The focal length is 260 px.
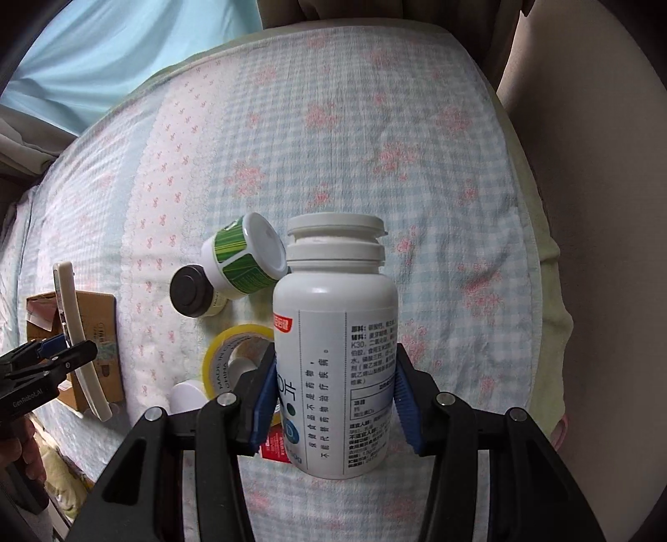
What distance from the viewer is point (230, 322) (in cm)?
29.3

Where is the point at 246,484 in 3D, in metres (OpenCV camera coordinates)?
(-0.123, 0.287, 0.262)

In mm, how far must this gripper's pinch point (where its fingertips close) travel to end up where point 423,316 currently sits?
165

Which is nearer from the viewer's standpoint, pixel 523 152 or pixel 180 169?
pixel 523 152

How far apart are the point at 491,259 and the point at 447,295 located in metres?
0.073

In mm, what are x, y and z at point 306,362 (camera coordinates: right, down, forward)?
(-9, 27, 84)

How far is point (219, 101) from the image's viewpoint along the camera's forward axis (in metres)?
0.339

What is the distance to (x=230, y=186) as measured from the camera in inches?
12.33

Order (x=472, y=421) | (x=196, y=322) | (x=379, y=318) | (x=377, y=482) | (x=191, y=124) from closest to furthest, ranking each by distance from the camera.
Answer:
(x=472, y=421), (x=379, y=318), (x=377, y=482), (x=196, y=322), (x=191, y=124)

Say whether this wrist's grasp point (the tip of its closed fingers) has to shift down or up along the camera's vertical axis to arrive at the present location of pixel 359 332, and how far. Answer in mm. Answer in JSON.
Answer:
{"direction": "up", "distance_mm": 20}

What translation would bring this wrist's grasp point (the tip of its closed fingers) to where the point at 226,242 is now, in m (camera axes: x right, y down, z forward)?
(-0.094, -0.072, 0.078)

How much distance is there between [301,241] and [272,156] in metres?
0.276

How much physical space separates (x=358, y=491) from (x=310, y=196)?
379 mm

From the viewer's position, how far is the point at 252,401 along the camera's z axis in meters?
0.076

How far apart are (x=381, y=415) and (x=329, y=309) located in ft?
0.162

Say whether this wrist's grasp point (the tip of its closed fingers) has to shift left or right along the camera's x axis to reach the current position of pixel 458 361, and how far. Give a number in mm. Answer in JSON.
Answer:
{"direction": "right", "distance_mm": 138}

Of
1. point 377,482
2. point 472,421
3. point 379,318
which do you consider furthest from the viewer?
point 377,482

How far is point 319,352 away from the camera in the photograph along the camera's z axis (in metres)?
0.083

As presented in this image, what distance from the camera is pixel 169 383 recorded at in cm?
29.8

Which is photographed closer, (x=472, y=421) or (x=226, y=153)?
(x=472, y=421)

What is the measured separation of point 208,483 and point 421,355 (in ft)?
0.826

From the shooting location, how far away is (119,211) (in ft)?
1.123

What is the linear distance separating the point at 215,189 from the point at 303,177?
12.9 centimetres

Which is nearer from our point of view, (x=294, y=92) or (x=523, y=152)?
(x=523, y=152)

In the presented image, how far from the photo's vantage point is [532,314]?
0.243 meters

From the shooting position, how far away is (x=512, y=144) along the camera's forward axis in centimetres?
26.6

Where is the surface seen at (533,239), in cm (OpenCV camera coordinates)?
(26.0, -5.6, 25.2)
